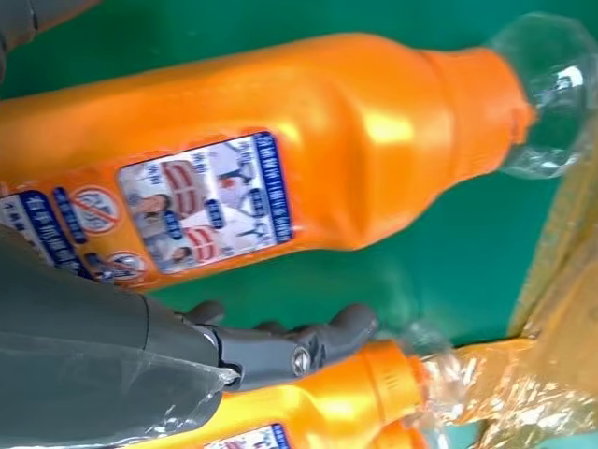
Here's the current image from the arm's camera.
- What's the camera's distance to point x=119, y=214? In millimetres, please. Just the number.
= 147
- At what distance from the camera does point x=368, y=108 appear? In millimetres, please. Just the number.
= 149
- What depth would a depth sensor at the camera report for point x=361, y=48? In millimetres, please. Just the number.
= 153
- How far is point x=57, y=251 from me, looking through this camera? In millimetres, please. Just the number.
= 147
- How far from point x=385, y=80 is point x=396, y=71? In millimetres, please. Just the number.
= 7
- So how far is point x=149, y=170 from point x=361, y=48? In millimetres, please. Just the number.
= 91
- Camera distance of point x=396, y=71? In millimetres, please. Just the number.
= 154
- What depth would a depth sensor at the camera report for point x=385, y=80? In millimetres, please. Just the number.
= 152
